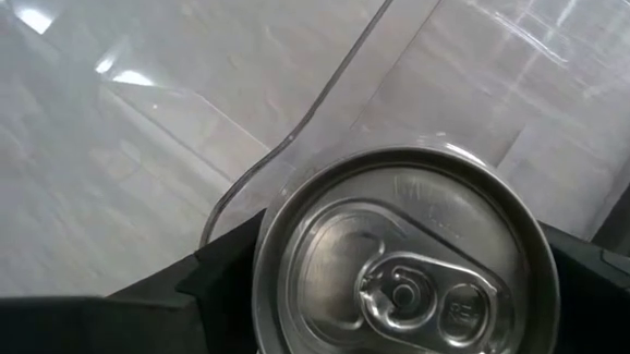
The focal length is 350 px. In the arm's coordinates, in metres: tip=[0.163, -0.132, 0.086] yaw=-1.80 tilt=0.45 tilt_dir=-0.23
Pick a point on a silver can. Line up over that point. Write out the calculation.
Silver can: at (406, 270)
Spot straight below the gripper: (390, 221)
Error right in the picture ~ 0.000 m
Error up in the picture ~ -0.008 m
Picture right, in the arm's axes = (cos(yaw), sin(yaw)) = (cos(-1.80), sin(-1.80)) = (-0.227, -0.974)
Picture up, in the arm's axes = (-sin(yaw), cos(yaw)) = (0.974, -0.227)
Move = error right * picture right + error up * picture up = 0.000 * (-0.227, -0.974) + (-0.008) * (0.974, -0.227) = (-0.008, 0.002) m
Target = tip + move = (0.163, -0.132) + (-0.008, 0.002) = (0.155, -0.130) m
Length of the move = sqrt((-0.008)**2 + 0.002**2) = 0.008 m
Lined up before moving (within 0.02 m)? 0.008 < 0.02, so yes
